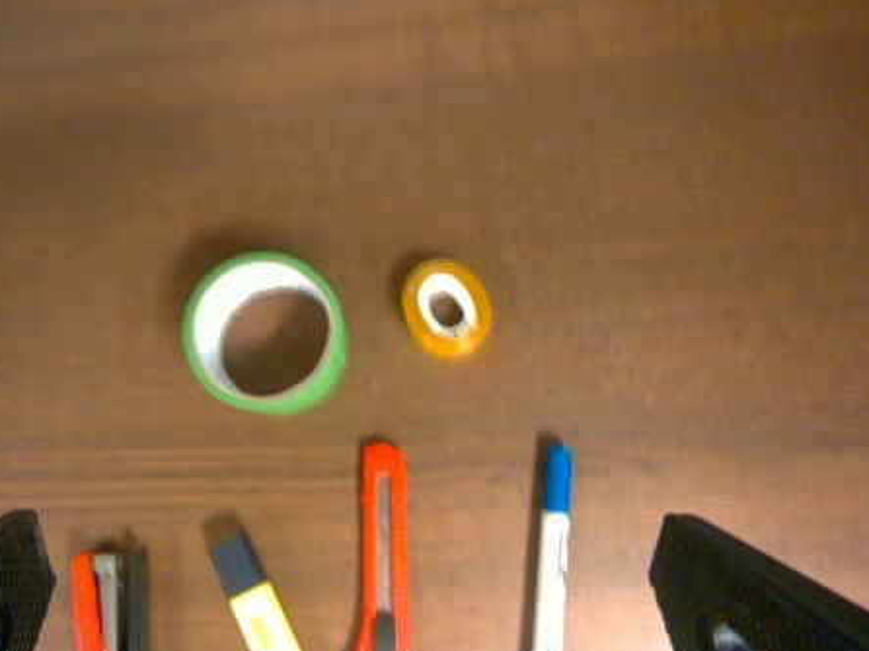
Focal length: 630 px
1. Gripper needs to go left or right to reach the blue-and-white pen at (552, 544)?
right
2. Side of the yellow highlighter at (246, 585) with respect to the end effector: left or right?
left
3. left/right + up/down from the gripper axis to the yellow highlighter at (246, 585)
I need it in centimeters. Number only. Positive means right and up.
(-6.3, -22.0)
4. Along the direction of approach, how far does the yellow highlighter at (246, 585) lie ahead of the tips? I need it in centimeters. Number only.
19.0
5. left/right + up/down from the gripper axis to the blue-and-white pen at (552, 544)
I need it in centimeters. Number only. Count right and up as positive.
(11.1, -19.8)
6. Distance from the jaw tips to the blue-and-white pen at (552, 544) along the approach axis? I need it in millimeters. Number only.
201
